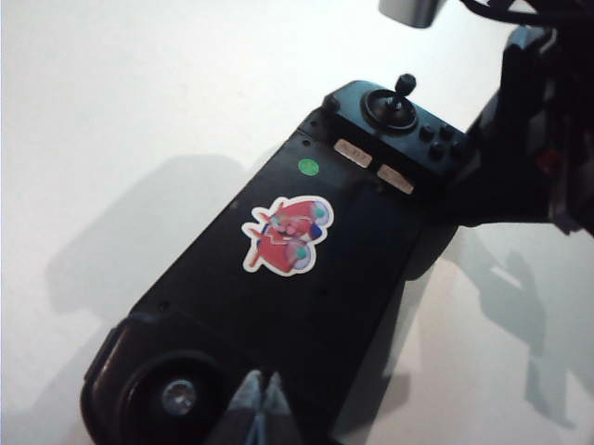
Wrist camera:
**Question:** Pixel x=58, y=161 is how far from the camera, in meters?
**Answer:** Its depth is about 0.19 meters.

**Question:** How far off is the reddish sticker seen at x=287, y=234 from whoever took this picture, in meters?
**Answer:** It's 0.17 meters away.

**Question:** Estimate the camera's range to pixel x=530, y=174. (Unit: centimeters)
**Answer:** Close to 16 centimeters.

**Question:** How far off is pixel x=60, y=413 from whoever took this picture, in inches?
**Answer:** Close to 6 inches.

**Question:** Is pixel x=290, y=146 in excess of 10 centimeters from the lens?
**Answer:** Yes.

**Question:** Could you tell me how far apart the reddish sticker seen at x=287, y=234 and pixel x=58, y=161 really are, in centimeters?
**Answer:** It's about 11 centimeters.

